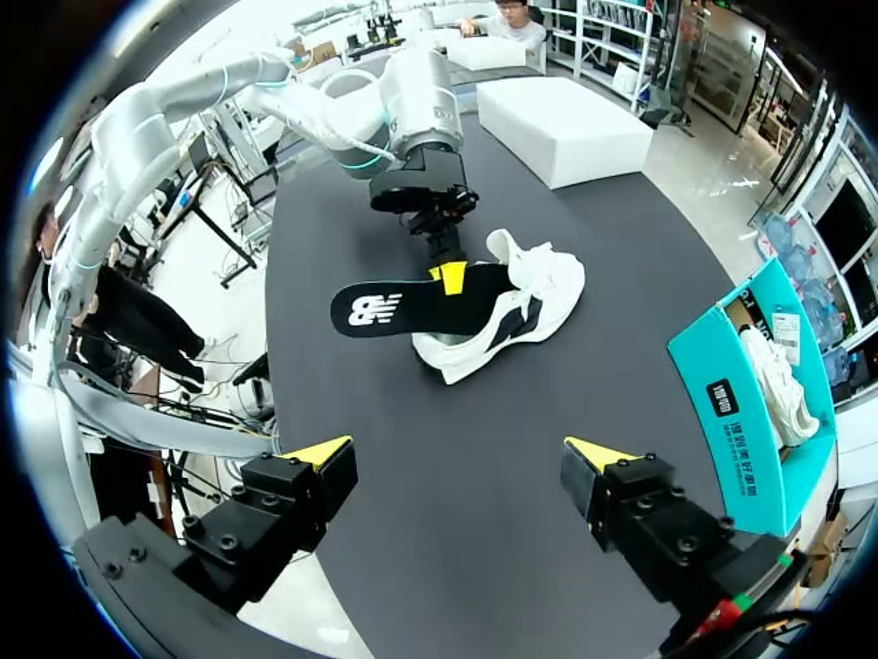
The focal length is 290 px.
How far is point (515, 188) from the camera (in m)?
0.562
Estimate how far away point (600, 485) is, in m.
0.079
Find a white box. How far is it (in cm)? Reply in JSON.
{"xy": [565, 131], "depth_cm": 42.6}
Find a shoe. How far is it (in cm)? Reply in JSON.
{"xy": [546, 278], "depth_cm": 38.2}
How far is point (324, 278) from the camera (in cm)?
53.4
